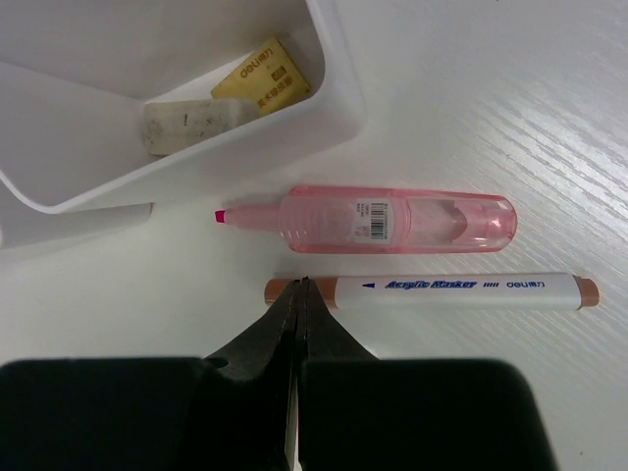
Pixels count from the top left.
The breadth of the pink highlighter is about 2.4 centimeters.
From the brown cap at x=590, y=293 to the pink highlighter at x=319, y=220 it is 10.1 centimeters.
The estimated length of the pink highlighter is 11.6 centimeters.
